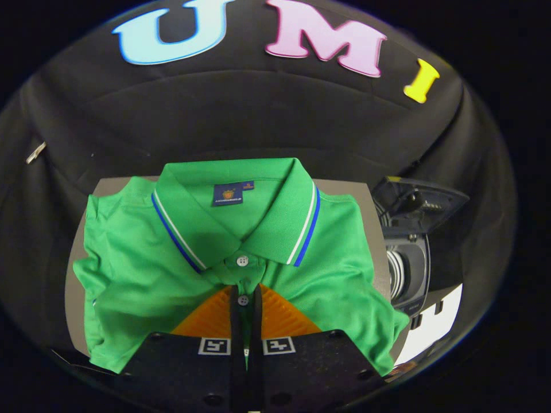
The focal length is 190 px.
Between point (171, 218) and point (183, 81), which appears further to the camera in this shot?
point (183, 81)

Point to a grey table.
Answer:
[74,299]

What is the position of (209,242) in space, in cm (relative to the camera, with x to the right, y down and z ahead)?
(-5.4, 3.4, 14.6)

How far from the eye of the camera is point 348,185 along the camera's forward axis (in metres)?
0.227

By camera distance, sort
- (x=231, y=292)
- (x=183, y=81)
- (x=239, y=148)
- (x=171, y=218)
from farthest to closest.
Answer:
1. (x=239, y=148)
2. (x=183, y=81)
3. (x=171, y=218)
4. (x=231, y=292)

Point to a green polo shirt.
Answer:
(146,264)

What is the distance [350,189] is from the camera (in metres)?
0.224

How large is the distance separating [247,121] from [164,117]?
27.1 cm

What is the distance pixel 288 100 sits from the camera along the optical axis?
0.493 m

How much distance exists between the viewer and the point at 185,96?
40.9cm

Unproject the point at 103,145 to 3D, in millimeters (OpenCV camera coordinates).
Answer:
(-630, -284, 448)

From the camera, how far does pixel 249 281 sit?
0.134 meters

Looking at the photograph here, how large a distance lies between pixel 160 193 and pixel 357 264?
0.202m

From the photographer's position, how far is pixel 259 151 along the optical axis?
2.192 feet

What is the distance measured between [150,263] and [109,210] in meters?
0.098

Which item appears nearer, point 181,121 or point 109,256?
point 109,256

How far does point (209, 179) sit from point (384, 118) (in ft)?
2.404

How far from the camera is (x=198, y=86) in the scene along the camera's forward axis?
15.45 inches

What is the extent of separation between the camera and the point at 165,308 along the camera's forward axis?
0.108 m

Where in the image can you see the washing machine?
[412,275]

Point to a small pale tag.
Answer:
(36, 152)
